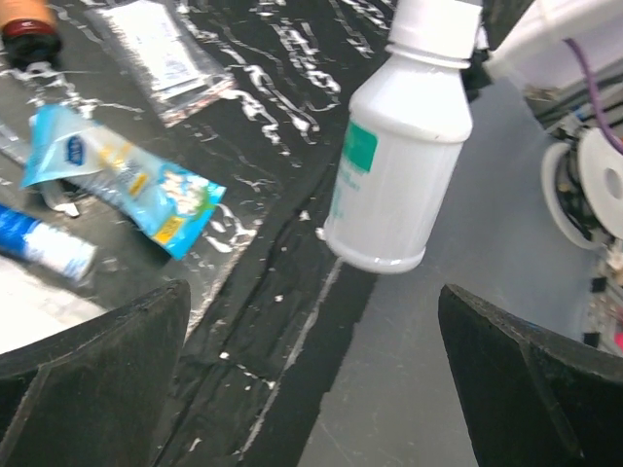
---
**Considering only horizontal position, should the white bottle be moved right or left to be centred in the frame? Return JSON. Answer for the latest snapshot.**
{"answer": "left"}

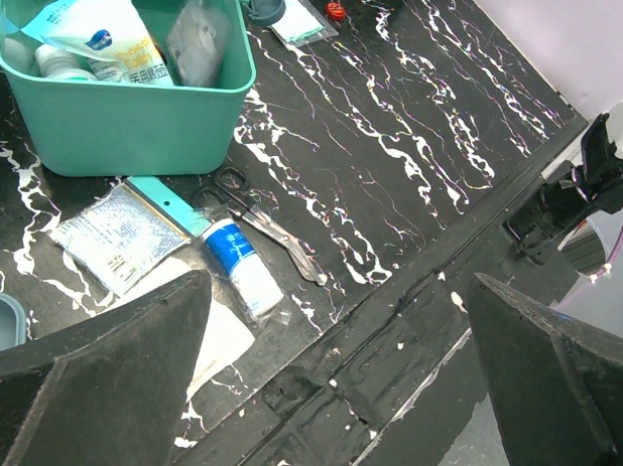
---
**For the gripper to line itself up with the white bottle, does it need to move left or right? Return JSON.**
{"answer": "left"}

